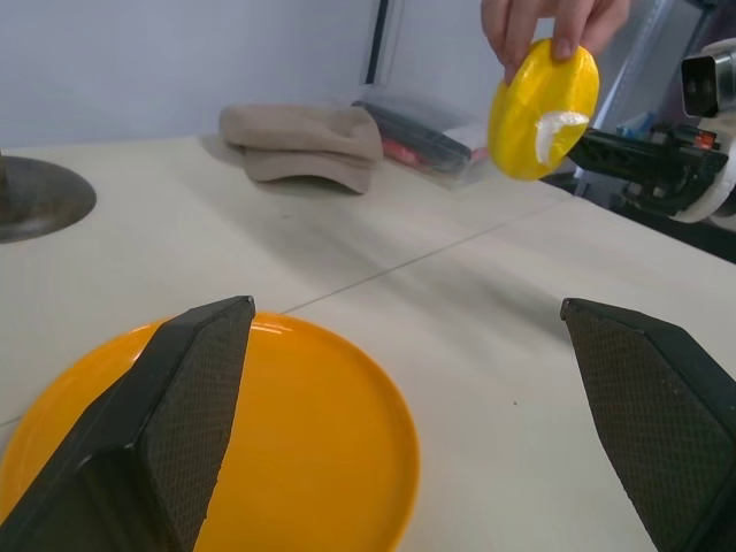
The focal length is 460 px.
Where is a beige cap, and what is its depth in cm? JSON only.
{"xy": [290, 140], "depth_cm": 55.2}
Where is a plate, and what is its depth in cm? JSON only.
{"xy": [320, 470], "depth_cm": 24.1}
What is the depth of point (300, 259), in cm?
42.4
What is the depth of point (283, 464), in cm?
24.2
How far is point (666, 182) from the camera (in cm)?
31.1
